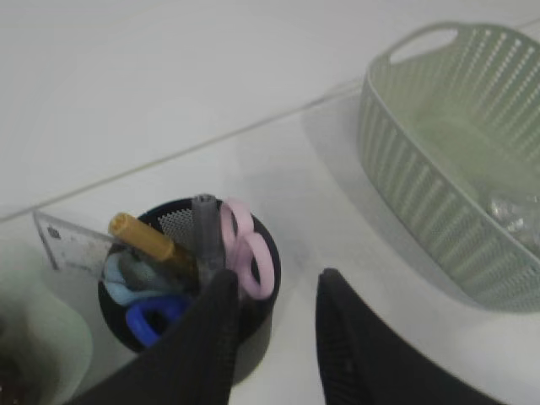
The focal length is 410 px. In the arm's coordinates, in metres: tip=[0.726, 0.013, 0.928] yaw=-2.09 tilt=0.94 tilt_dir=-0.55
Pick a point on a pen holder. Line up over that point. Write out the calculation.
Pen holder: at (253, 324)
Spot straight below the gripper: (262, 385)
Error right in the picture ≈ -0.007 m
Error up in the picture ≈ 0.011 m
Picture right, in the arm's axes = (cos(yaw), sin(yaw)) = (cos(-2.09), sin(-2.09)) = (-0.496, -0.868)
Picture up, in the arm's axes = (-sin(yaw), cos(yaw)) = (0.868, -0.496)
Move = error right · picture right + error up · picture up = -0.007 · (-0.496, -0.868) + 0.011 · (0.868, -0.496) = (0.013, 0.001) m
Target = tip + move = (0.726, 0.013) + (0.013, 0.001) = (0.739, 0.014) m
Distance to move = √(0.013² + 0.001²) = 0.013 m
Lined up before moving (within 0.02 m)? 0.013 < 0.02, so yes
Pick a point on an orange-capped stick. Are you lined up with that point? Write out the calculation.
Orange-capped stick: at (143, 241)
Spot straight below the gripper: (262, 385)
Error right in the picture ≈ -0.059 m
Error up in the picture ≈ 0.046 m
Picture right, in the arm's axes = (cos(yaw), sin(yaw)) = (cos(-2.09), sin(-2.09)) = (-0.496, -0.868)
Picture up, in the arm's axes = (-sin(yaw), cos(yaw)) = (0.868, -0.496)
Move = error right · picture right + error up · picture up = -0.059 · (-0.496, -0.868) + 0.046 · (0.868, -0.496) = (0.069, 0.028) m
Target = tip + move = (0.726, 0.013) + (0.069, 0.028) = (0.795, 0.041) m
Distance to move = √(0.069² + 0.028²) = 0.074 m
Lined up (within 0.02 m)? 0.074 ≥ 0.02, so no
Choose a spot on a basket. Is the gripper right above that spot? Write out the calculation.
Basket: at (421, 169)
Spot straight below the gripper: (262, 385)
Error right in the picture ≈ 0.095 m
Error up in the picture ≈ 0.114 m
Picture right, in the arm's axes = (cos(yaw), sin(yaw)) = (cos(-2.09), sin(-2.09)) = (-0.496, -0.868)
Picture up, in the arm's axes = (-sin(yaw), cos(yaw)) = (0.868, -0.496)
Move = error right · picture right + error up · picture up = 0.095 · (-0.496, -0.868) + 0.114 · (0.868, -0.496) = (0.052, -0.139) m
Target = tip + move = (0.726, 0.013) + (0.052, -0.139) = (0.778, -0.126) m
Distance to move = √(0.052² + (-0.139)²) = 0.148 m
Lined up (within 0.02 m)? 0.148 ≥ 0.02, so no
